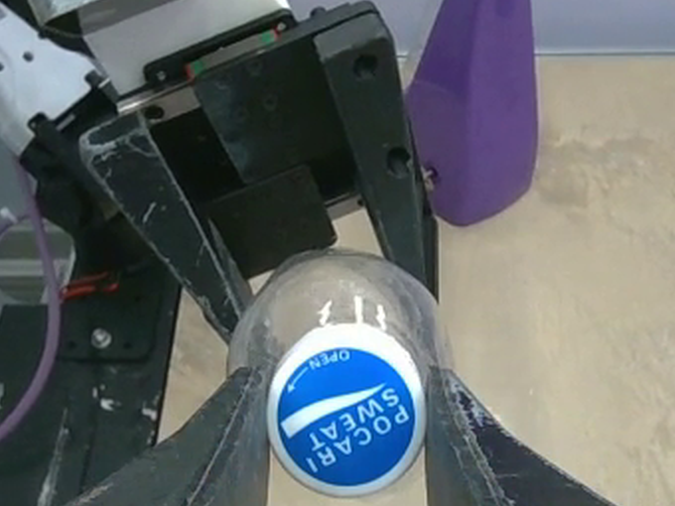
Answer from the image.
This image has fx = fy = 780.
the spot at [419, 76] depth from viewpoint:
22 in
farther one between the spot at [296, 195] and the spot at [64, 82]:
the spot at [64, 82]
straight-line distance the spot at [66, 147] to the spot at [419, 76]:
10 in
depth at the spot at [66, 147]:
19 in
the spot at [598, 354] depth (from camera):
21 in
